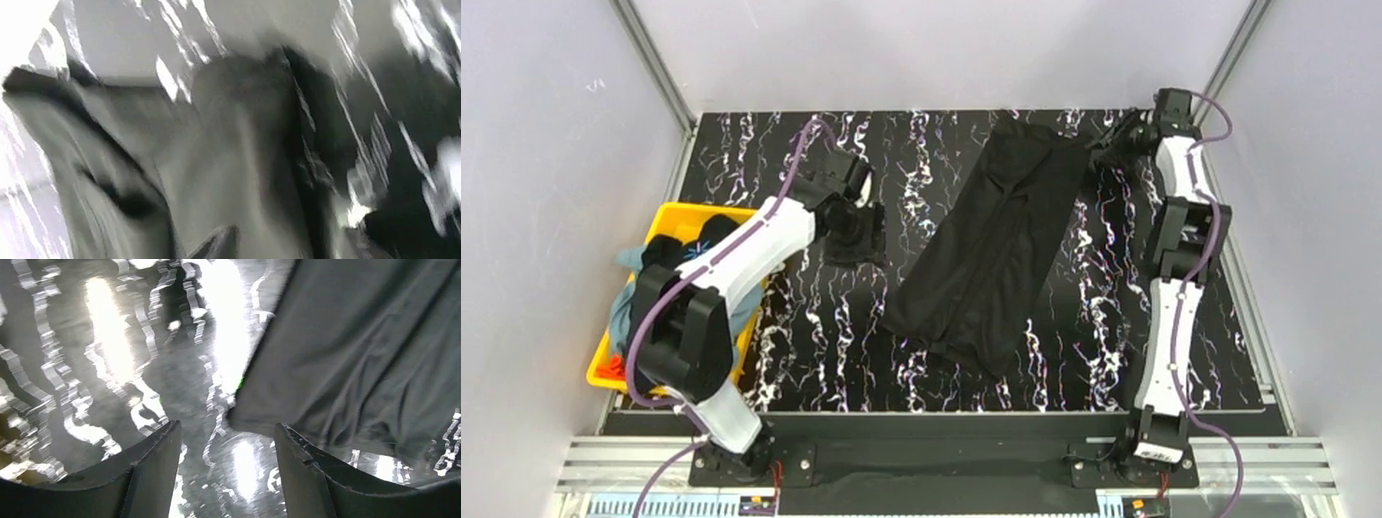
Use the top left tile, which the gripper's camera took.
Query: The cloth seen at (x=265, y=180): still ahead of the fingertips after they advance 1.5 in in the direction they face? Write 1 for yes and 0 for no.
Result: 0
